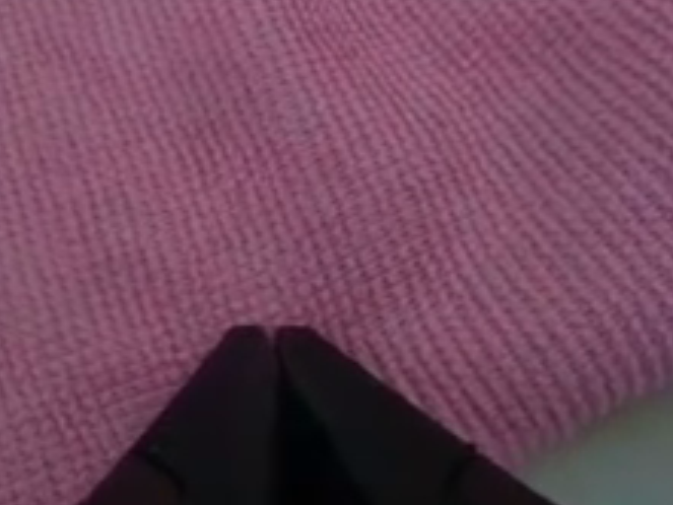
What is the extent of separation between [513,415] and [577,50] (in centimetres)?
4.5

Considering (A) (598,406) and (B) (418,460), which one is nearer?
(B) (418,460)

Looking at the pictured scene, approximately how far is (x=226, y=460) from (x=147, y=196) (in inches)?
2.07

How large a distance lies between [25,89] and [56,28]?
10 mm

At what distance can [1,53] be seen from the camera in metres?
0.125

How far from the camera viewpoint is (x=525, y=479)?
0.110 metres

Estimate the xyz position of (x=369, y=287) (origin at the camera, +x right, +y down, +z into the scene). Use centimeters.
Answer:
(0.3, 0.4, 11.3)

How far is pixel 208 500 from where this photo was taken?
0.066 m

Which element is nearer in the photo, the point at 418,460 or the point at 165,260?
the point at 418,460

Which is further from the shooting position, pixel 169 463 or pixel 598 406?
pixel 598 406

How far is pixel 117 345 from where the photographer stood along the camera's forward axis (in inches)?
4.32

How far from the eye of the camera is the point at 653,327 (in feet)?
0.365

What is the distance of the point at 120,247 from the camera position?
0.376 feet

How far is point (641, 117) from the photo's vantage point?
0.119m

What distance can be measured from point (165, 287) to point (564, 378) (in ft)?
0.147

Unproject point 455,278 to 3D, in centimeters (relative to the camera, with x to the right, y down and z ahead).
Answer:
(1.3, 0.3, 11.3)

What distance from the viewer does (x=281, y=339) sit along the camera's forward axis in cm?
10.4

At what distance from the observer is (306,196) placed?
0.385ft

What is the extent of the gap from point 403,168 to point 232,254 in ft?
0.074

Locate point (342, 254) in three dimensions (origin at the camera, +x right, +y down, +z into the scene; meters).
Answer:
(0.000, 0.000, 0.115)

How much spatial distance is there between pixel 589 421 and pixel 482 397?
13 mm
